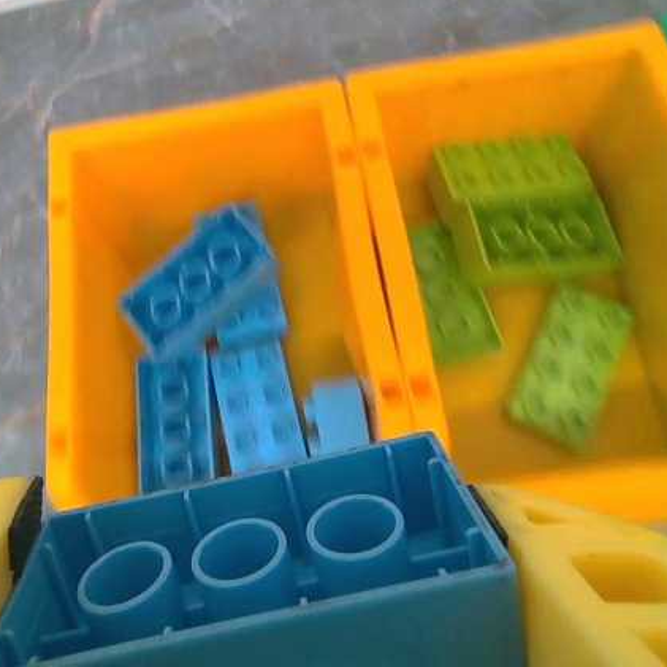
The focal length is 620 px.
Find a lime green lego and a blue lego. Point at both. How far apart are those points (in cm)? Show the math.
Lime green lego: pixel (563, 388), depth ≈ 25.5 cm
Blue lego: pixel (362, 556), depth ≈ 7.3 cm
Offset in the image plane ≈ 11.4 cm
Depth offset = 25.5 − 7.3 = 18.2 cm
Total distance = √(offset in the image plane² + depth offset²) = √(11.4² + 18.2²) = 21.5 cm
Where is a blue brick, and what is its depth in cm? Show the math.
Pixel: (260, 422)
Edge pixels: (221, 414), (292, 397)
Span in pixels = √((292 − 221)² + (414 − 397)²) = 73 px
Actual span ≈ 3.1 cm
Depth = focal length × actual span ÷ span in pixels = 620 × 3.1 ÷ 73 = 26.3 cm
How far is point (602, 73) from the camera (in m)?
0.24
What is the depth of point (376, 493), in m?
0.09
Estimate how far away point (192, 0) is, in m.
0.36
